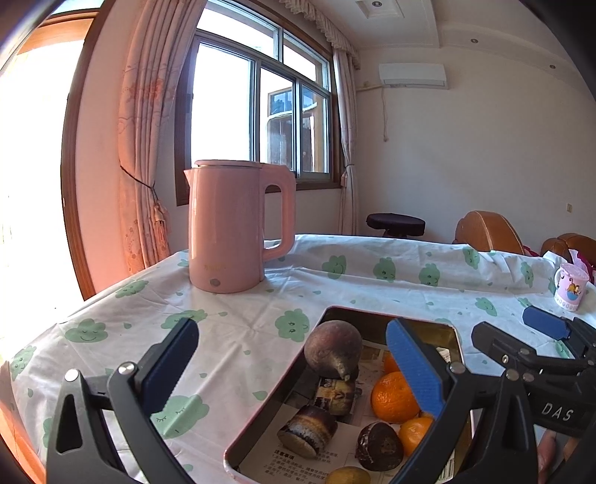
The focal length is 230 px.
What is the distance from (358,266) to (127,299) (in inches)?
15.98

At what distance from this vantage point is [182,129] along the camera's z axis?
0.875 meters

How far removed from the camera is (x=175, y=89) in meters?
0.687

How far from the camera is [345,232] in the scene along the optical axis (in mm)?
2406

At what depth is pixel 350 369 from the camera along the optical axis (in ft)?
0.499

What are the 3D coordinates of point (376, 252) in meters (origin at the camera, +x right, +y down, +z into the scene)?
(0.164, -0.004, 0.419)

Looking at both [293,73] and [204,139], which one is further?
[293,73]

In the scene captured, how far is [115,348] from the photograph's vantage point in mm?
195

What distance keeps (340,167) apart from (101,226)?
2198 millimetres

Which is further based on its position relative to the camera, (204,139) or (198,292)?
(204,139)

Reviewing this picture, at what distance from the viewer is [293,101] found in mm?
1630

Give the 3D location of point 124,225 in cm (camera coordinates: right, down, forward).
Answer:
(-66.1, -11.6, 72.0)

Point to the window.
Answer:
(257, 108)

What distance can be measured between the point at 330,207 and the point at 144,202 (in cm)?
178.7

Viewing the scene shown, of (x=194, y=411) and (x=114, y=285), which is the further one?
(x=114, y=285)

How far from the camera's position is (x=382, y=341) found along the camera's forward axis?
0.234 meters

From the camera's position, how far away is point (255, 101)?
1263 millimetres

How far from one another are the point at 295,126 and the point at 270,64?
592mm
